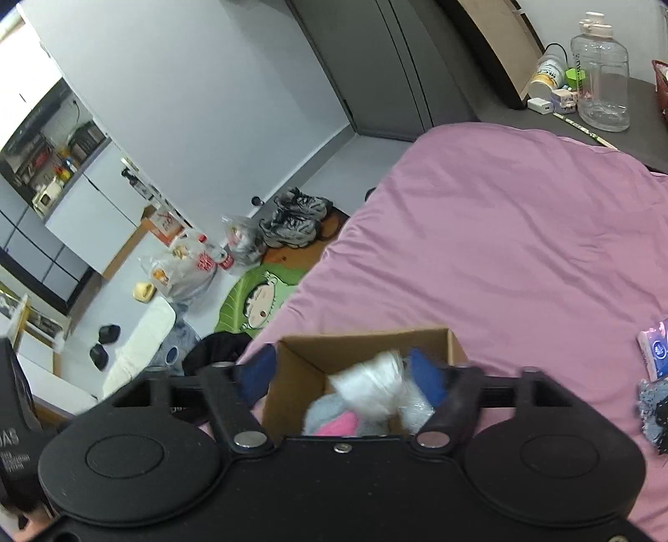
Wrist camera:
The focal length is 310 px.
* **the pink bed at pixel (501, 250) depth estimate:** 32.7 cm.
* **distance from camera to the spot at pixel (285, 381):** 27.3 cm.
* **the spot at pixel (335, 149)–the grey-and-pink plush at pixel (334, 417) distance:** 149.4 cm.
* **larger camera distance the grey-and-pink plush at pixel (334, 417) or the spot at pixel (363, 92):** The spot at pixel (363, 92).
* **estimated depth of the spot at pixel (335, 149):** 151.6 cm.
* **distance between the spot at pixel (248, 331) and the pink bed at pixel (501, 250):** 93.4 cm.
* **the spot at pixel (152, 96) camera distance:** 85.5 cm.
